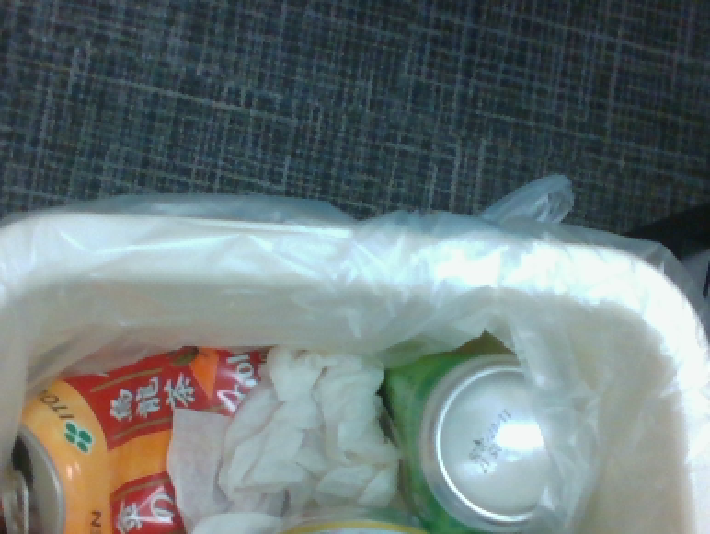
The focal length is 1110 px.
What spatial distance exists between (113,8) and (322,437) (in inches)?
14.74

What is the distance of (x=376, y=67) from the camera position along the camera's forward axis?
0.723 metres

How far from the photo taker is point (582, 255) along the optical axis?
308 millimetres

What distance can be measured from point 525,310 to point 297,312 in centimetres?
6.3

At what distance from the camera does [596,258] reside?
0.309m

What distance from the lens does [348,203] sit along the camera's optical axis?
696mm

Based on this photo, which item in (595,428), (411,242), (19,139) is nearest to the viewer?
(411,242)

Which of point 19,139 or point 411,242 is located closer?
point 411,242

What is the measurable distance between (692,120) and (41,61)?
0.427 metres

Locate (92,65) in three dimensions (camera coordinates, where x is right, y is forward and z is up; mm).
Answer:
(-153, 654, 118)

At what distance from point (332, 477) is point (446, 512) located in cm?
4.0

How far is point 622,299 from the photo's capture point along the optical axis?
312mm

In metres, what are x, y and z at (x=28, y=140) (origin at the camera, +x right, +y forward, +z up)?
(-0.187, 0.638, 0.072)

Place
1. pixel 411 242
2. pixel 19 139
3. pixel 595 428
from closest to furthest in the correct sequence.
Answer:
pixel 411 242
pixel 595 428
pixel 19 139

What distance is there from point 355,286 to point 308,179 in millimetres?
414

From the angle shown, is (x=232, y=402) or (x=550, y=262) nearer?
(x=550, y=262)

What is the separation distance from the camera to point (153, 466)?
1.221 feet

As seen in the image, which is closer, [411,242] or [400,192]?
[411,242]

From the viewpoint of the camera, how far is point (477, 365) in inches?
13.94

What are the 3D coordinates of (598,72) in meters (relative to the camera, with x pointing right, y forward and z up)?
(0.160, 0.756, 0.127)

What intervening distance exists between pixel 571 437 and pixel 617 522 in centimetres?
2.9

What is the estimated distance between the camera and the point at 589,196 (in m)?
0.745

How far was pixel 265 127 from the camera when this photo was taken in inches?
27.45
